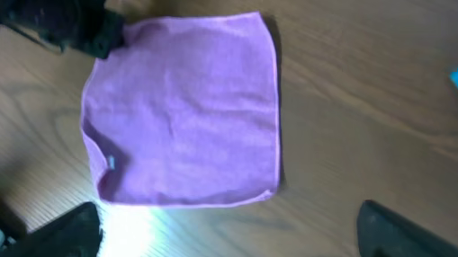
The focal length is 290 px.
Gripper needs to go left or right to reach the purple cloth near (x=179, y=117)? For alignment with the purple cloth near (x=179, y=117), the direction of travel is left.
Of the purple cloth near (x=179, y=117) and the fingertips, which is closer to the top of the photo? The purple cloth near (x=179, y=117) is nearer the top of the photo than the fingertips.
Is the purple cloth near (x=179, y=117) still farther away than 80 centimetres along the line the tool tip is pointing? nope
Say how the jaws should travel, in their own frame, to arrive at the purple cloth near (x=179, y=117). The fingertips will meet the purple cloth near (x=179, y=117) after a gripper-frame move of 6.9 centimetres to the left, 11.0 centimetres down and 32.5 centimetres forward.
